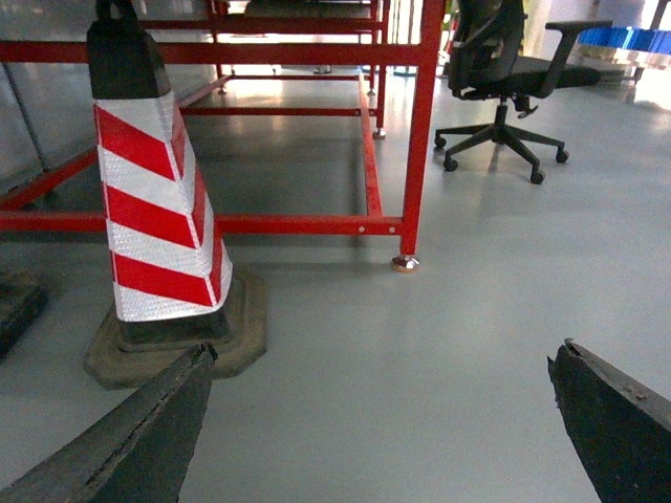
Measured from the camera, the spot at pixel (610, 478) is 0.080 meters away.
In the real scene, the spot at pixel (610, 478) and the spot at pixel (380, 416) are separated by 0.745 meters, point to point.
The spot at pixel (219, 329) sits 0.890 meters from the camera.
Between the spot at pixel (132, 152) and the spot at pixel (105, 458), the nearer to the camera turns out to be the spot at pixel (105, 458).
